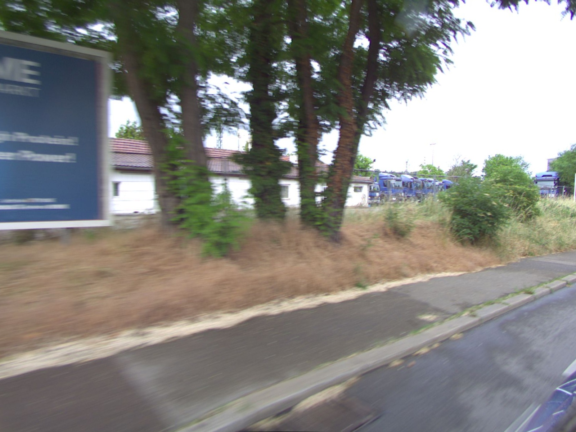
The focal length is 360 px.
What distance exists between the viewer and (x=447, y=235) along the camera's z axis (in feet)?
32.9

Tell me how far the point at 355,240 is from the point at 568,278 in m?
4.94

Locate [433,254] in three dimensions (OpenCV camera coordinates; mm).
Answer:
(3620, 927, 8983)

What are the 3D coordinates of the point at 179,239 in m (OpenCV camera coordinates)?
(-1.71, 0.36, 5.59)

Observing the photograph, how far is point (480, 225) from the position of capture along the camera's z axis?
11.0 m

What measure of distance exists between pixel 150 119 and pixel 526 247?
12.5 meters

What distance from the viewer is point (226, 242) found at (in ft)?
18.0

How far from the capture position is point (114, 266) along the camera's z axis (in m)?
4.65

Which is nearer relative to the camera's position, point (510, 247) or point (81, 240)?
point (81, 240)

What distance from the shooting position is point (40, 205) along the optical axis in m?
5.53

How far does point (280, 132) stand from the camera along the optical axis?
7380mm

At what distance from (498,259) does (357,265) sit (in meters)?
5.95

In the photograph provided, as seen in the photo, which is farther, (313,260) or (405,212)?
(405,212)

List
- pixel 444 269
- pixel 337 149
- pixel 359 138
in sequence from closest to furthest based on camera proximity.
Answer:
pixel 337 149, pixel 359 138, pixel 444 269

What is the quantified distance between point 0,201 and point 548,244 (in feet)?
54.5

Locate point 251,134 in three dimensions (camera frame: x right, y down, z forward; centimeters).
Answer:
(-72, -158, 712)

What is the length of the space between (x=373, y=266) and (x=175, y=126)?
14.1 feet

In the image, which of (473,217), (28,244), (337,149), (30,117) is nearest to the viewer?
(30,117)

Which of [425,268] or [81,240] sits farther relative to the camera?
[425,268]

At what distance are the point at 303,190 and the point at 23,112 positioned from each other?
4.86m

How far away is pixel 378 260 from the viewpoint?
747cm

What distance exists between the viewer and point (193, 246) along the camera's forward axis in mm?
5311

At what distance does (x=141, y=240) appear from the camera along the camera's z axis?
5.44m
